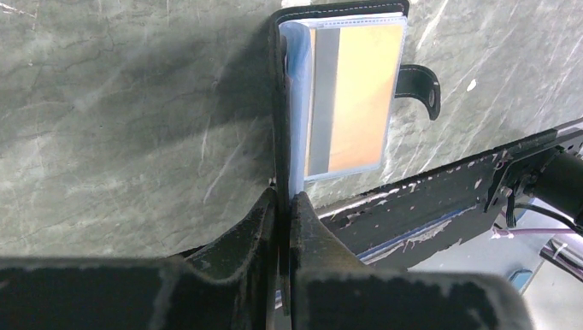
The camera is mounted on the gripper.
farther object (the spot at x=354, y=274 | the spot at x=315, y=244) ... spot at x=315, y=244
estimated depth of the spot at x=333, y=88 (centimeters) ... 19
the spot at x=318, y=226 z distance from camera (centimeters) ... 10
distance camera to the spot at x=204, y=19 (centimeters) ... 15
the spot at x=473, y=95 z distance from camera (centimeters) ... 28
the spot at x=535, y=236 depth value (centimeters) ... 62
